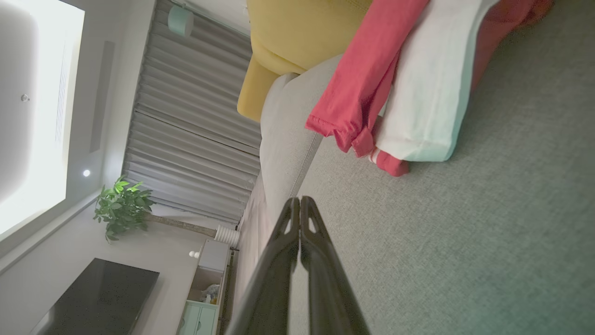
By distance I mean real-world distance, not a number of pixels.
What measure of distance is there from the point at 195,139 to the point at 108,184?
1619 mm

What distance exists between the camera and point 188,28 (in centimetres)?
264.4

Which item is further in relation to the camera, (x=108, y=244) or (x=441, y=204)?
(x=108, y=244)

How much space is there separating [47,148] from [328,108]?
3446 mm

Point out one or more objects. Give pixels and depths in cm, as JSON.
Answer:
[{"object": "garment", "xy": [409, 78], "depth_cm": 15.7}]

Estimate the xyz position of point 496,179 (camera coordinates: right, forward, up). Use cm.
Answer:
(10.8, 12.1, 0.3)

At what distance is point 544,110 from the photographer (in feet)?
0.357

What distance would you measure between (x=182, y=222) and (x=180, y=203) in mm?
710

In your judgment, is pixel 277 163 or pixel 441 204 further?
pixel 277 163

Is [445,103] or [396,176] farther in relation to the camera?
[396,176]

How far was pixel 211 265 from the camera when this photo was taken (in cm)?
273.9

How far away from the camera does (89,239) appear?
275.6cm

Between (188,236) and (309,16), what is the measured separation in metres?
3.570

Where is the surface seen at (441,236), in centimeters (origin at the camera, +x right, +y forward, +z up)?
(8.8, 13.9, -3.1)

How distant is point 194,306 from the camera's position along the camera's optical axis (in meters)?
2.213

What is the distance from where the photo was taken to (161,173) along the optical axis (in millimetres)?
3714

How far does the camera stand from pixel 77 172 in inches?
117.39

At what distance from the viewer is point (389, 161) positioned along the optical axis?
0.583 ft
